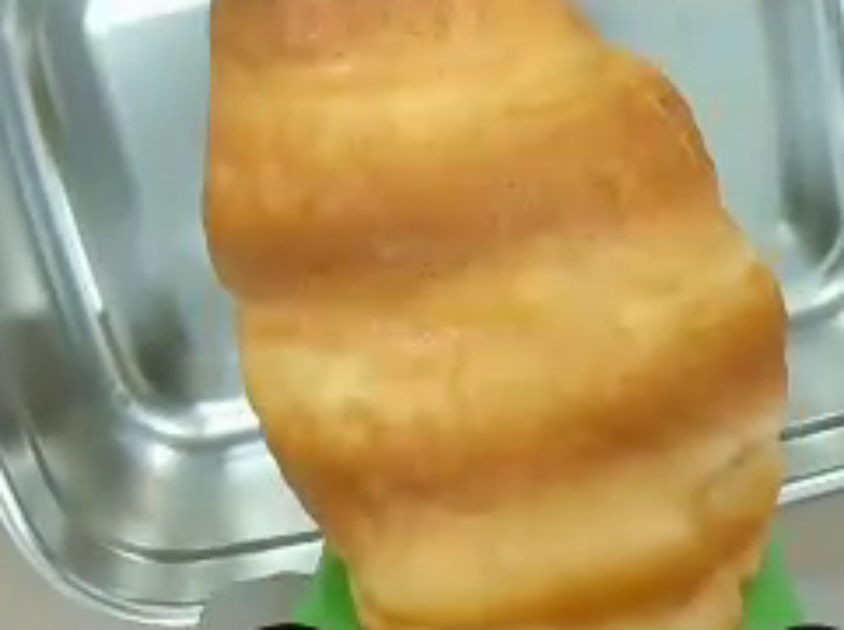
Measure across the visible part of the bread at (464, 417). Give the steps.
Physical size ~ 4.6 cm
Endpoints: (283, 477), (782, 314)
Size in the image = sqrt((782 - 283)**2 + (477 - 314)**2) = 525 px
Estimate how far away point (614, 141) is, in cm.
10.6
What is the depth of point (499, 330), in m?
0.101
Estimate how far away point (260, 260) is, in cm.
10.4
